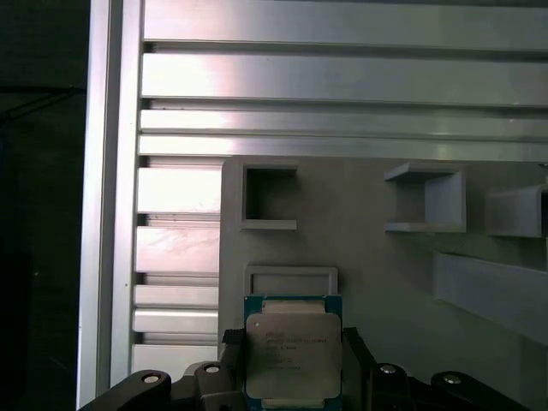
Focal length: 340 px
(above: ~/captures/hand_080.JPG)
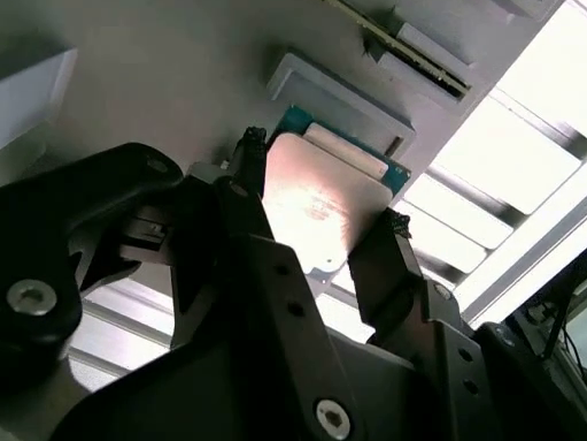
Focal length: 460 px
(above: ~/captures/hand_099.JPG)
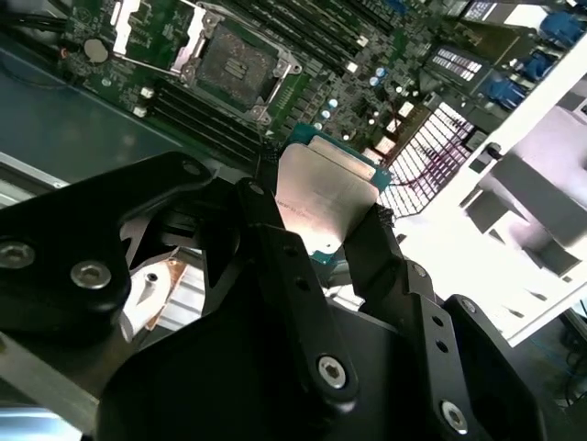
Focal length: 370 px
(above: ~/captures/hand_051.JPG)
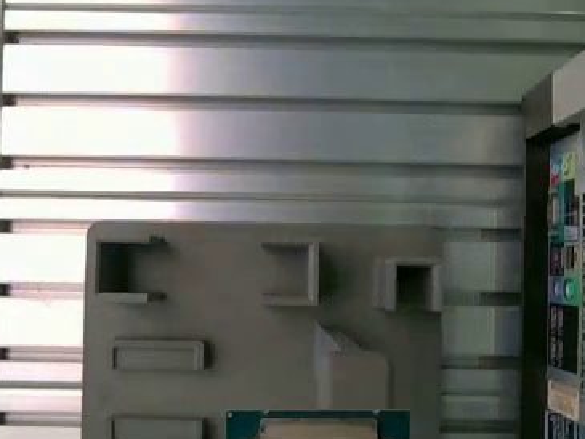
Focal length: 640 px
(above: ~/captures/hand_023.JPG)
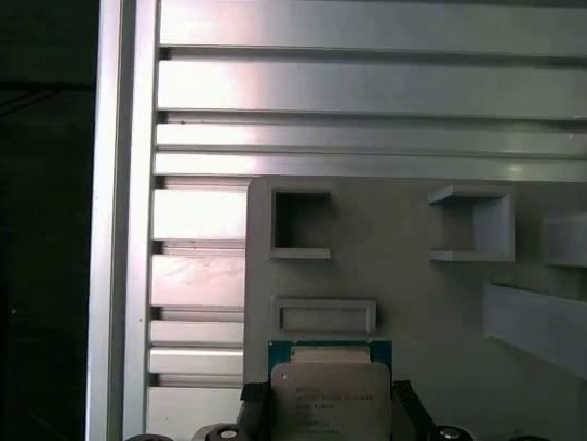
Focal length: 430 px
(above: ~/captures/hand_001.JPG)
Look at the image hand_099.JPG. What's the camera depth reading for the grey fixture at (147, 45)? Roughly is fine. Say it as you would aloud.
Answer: seventeen centimetres
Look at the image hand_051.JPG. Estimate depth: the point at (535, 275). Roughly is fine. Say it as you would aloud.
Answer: forty-eight centimetres
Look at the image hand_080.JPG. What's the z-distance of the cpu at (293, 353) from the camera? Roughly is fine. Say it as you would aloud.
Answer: fifteen centimetres
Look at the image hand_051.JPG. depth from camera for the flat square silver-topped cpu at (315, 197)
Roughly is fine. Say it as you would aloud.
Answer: fifteen centimetres
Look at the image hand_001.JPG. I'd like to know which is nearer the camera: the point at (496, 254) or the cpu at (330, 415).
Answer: the cpu at (330, 415)
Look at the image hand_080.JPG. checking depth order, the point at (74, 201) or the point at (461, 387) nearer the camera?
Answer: the point at (461, 387)
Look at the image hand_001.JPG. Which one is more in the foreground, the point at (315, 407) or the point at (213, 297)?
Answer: the point at (315, 407)
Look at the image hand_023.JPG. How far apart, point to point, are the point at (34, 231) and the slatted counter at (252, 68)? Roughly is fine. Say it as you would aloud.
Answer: seventeen centimetres
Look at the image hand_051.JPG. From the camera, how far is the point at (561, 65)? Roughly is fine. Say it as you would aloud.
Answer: nineteen centimetres
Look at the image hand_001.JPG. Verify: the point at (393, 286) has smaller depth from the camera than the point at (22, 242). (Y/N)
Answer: Y
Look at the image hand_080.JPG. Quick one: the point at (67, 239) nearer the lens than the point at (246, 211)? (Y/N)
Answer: N
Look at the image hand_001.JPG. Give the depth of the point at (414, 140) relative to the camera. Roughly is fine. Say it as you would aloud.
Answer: twenty-six centimetres
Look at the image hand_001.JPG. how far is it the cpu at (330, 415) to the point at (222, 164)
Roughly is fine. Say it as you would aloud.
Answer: sixteen centimetres
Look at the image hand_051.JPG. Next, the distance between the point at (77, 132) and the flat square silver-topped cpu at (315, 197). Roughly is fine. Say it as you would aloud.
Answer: twenty-six centimetres
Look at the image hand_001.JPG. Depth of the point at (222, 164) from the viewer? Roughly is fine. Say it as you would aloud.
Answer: twenty-six centimetres
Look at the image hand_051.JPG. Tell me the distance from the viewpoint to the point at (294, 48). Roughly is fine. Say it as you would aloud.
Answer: thirty-two centimetres
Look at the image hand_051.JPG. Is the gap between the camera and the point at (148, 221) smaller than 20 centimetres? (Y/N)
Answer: Y
